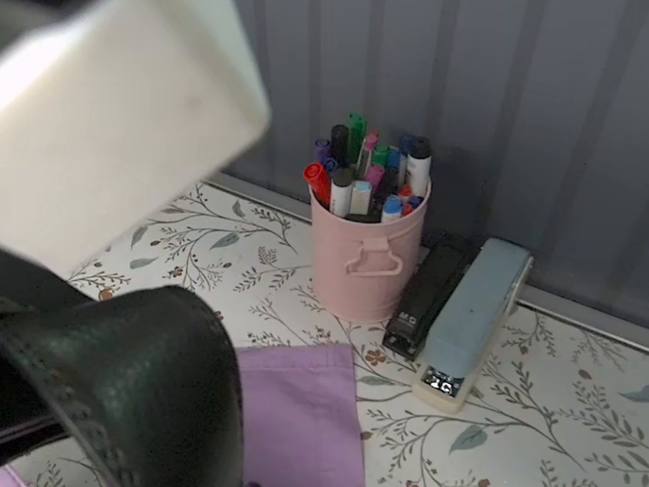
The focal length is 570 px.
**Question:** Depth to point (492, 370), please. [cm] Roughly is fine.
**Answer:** 50 cm.

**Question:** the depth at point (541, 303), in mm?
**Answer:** 547 mm.

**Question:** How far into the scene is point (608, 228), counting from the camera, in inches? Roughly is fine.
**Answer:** 20 in.

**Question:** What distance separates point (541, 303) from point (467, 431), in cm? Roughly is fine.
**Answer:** 14 cm.

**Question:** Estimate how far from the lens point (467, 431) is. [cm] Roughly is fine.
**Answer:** 46 cm.

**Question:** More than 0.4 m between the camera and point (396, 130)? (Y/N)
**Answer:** Y.

